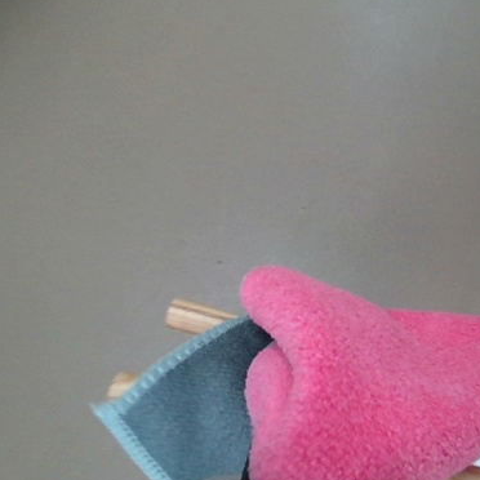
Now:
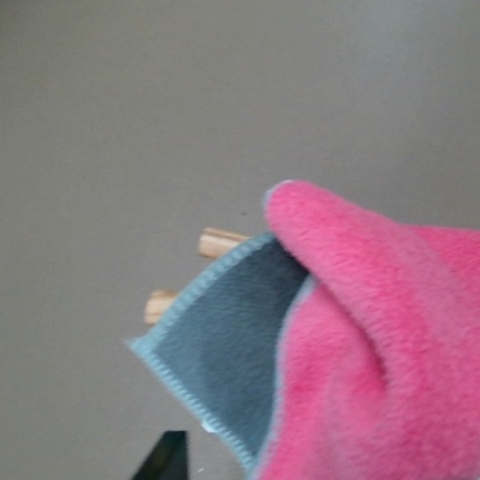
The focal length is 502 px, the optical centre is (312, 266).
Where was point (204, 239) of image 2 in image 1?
[171, 311]
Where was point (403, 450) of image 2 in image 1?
moved
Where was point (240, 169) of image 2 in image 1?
[217, 217]
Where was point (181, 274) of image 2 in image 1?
[155, 322]
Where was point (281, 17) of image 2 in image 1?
[264, 61]
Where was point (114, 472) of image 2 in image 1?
out of view
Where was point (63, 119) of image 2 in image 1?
[44, 159]
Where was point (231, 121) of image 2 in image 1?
[210, 167]
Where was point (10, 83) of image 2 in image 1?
out of view
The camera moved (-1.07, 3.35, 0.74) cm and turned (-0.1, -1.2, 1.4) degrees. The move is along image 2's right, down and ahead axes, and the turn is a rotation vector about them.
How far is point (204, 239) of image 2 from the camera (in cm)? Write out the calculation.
Same point in image 1: (171, 311)
Lens distortion: small
Corrected for the turn = (171, 311) rotated by (0.1, 1.2, -1.4) degrees = (183, 313)
Disparity in y = 313 - 239 = 74 px
Pixels from centre = 313 - 266 = 47 px
Depth = (focal length * move down - pixels from centre * move ahead) / disparity = (502 * 3.35 - 47 * 0.74) / 74 = (1681.7 - 34.78) / 74 = 1646.92 / 74 = 22.3 cm
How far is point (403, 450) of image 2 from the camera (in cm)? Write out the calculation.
Same point in image 1: it moved, so can't triangulate
Estimated depth ≈ 11.1 cm
